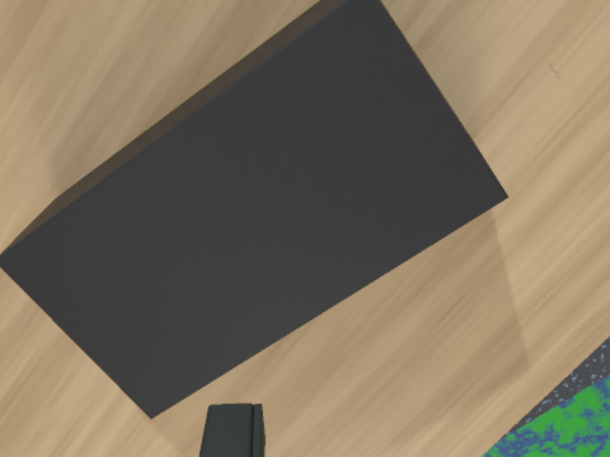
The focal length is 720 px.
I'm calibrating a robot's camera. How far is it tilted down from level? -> 67°
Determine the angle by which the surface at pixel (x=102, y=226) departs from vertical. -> 90°
